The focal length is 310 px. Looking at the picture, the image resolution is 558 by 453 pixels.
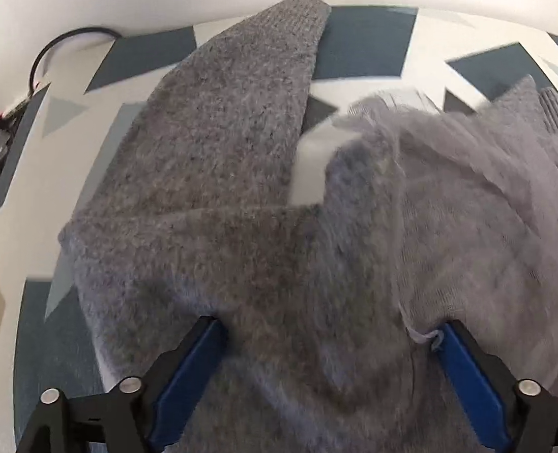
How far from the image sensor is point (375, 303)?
0.326ft

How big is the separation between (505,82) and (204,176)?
0.20 m

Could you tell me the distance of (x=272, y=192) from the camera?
0.14 m

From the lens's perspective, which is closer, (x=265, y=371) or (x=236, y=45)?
(x=265, y=371)

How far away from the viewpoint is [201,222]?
12.0 centimetres

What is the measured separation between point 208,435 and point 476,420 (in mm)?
87

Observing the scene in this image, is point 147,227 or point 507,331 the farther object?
point 147,227

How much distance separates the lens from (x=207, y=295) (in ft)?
0.36

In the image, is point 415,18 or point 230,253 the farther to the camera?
point 415,18

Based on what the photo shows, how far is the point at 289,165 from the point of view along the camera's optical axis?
0.14 m

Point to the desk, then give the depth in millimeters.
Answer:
(364, 44), 186 millimeters

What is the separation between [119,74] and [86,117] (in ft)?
0.16

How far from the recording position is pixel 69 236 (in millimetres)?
125

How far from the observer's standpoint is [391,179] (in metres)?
0.11

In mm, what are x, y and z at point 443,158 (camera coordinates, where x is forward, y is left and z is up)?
(119, -69, 30)

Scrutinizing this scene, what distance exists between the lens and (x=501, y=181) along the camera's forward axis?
0.368 ft

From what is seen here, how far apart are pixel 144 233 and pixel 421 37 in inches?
8.75

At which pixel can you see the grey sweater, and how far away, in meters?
(247, 238), 0.118 meters

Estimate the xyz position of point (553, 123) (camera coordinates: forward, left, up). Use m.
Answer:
(0.133, -0.169, 0.068)
